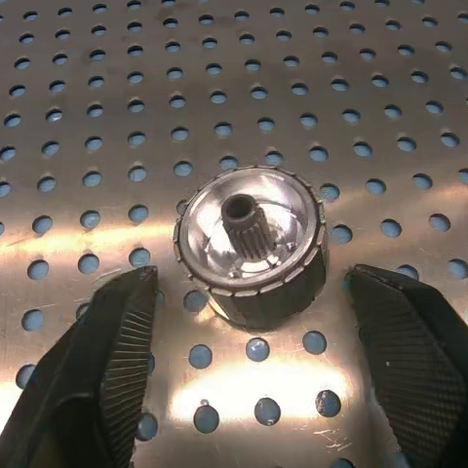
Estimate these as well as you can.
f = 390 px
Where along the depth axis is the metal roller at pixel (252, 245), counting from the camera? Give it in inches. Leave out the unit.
3.5
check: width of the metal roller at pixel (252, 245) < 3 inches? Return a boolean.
true
